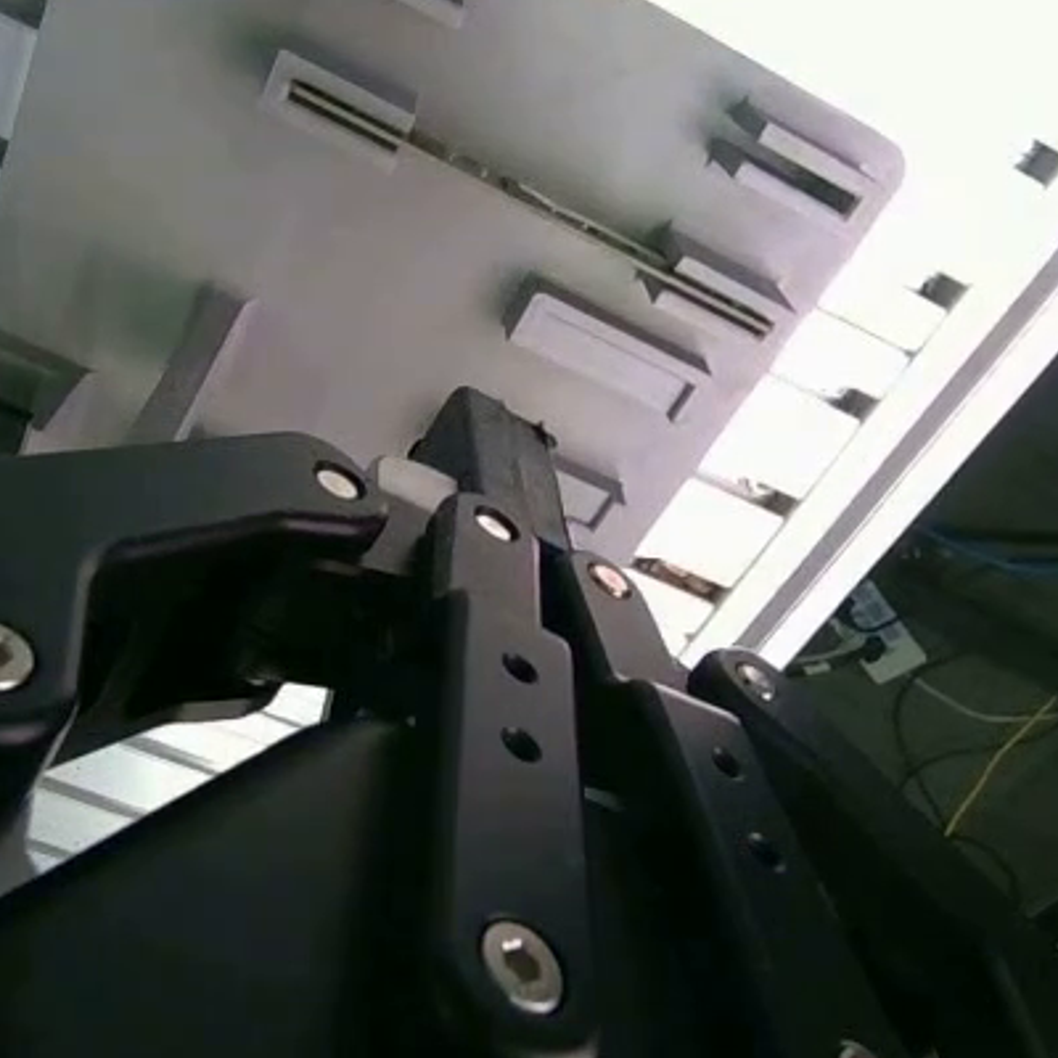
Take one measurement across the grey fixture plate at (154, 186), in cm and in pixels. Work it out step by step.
True span ≈ 22.0 cm
Edges: (23, 103), (809, 305)
Apparent span = sqrt((809 - 23)^2 + (305 - 103)^2) = 812 px
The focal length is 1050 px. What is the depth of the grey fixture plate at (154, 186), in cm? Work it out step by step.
Depth = focal length * true span / apparent span = 1050 * 22.0 / 812 = 28.4 cm
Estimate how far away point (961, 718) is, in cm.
147.2
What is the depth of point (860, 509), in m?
0.34
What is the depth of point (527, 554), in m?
0.12
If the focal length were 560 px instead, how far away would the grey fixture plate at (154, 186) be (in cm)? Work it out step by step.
Depth = focal length * true span / apparent span = 560 * 22.0 / 812 = 15.2 cm
